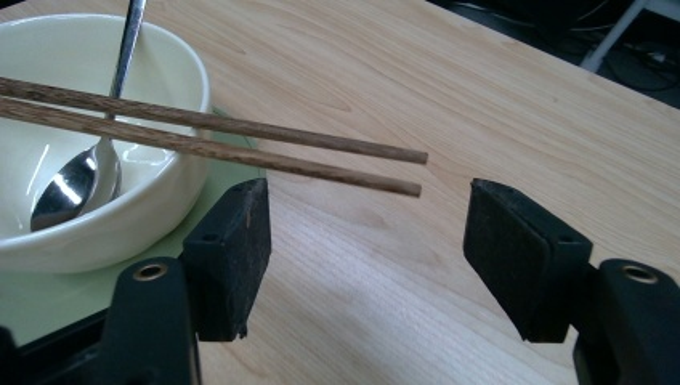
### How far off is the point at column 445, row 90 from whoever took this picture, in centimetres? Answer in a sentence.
The point at column 445, row 90 appears at a camera distance of 25.7 centimetres.

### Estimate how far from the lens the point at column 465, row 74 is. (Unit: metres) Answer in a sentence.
The distance between the lens and the point at column 465, row 74 is 0.270 metres.

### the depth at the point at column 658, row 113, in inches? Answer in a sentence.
The point at column 658, row 113 is at a depth of 10.3 inches.

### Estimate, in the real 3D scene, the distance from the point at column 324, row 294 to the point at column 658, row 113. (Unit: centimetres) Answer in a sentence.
The 3D distance between the point at column 324, row 294 and the point at column 658, row 113 comes to 28.7 centimetres.

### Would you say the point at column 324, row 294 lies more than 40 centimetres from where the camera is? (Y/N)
N

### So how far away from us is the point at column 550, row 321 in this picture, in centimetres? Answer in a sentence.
The camera is separated from the point at column 550, row 321 by 7.5 centimetres.

